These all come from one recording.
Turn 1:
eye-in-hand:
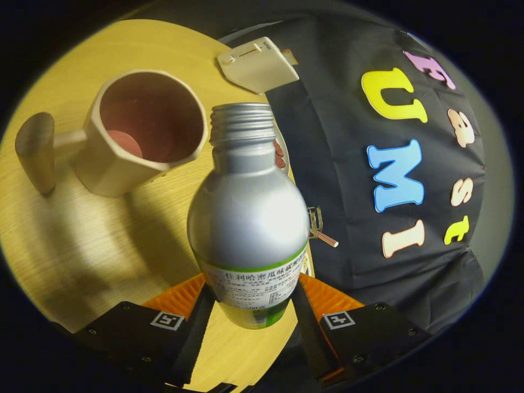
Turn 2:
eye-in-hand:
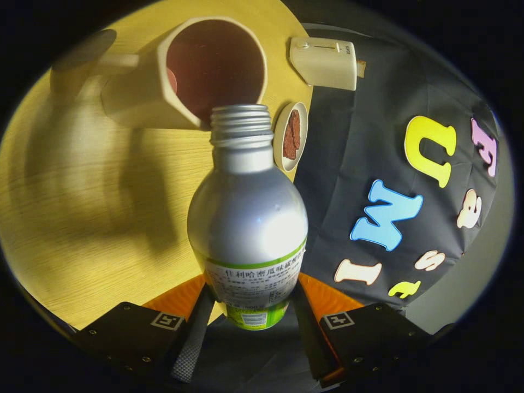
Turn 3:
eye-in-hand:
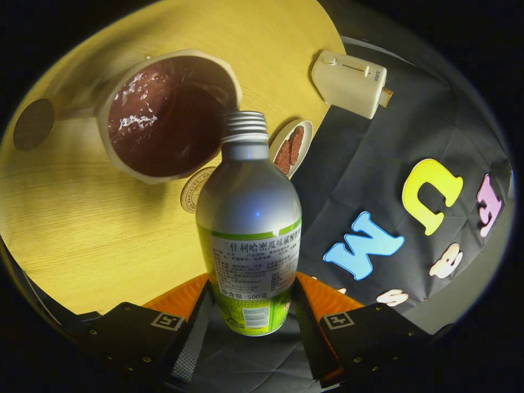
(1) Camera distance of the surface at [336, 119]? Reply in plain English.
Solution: Approximately 64.0 centimetres.
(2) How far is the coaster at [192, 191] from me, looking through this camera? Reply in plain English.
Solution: Somewhere near 29.1 centimetres.
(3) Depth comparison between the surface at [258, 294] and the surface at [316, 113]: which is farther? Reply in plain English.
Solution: the surface at [316, 113]
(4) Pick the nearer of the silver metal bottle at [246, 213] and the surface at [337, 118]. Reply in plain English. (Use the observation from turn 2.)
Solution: That's the silver metal bottle at [246, 213].
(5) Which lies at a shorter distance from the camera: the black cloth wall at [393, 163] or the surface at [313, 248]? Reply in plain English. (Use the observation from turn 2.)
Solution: Should be the black cloth wall at [393, 163].
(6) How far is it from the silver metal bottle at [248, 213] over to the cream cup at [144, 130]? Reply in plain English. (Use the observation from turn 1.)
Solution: Close to 15.2 centimetres.
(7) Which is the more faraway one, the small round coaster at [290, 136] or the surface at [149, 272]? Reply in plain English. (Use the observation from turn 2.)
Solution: It's the small round coaster at [290, 136].
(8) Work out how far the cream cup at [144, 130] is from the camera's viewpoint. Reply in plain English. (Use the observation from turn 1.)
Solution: 13.7 centimetres from the camera.
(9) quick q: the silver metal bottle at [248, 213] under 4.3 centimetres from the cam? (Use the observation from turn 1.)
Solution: nope
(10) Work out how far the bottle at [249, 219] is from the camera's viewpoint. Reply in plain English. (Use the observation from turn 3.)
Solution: Close to 8.0 centimetres.
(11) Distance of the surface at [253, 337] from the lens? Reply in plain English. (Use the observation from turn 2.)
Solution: Looks like 54.7 centimetres.
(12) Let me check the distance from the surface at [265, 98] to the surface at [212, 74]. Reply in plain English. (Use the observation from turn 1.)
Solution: The distance is about 31.6 centimetres.
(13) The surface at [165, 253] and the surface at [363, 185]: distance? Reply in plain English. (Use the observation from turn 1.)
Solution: About 75.6 centimetres apart.
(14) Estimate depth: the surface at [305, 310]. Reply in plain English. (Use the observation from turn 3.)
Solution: About 8.5 centimetres.
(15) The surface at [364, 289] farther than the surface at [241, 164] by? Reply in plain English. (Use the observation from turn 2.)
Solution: Something like 69.1 centimetres.
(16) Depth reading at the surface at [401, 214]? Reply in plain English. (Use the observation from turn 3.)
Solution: About 58.9 centimetres from the camera.
